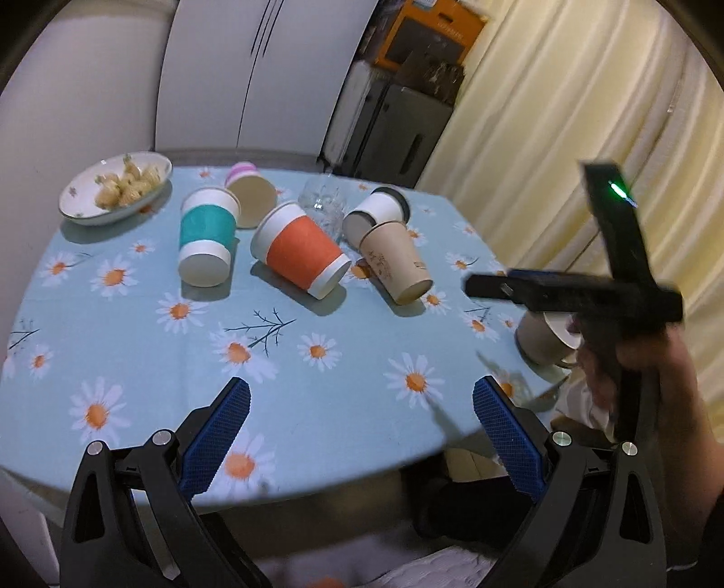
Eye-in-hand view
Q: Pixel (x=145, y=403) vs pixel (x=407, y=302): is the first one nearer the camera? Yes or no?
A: Yes.
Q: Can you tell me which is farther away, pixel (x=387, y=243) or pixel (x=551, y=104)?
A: pixel (x=551, y=104)
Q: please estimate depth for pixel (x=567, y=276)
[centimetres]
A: 13.4
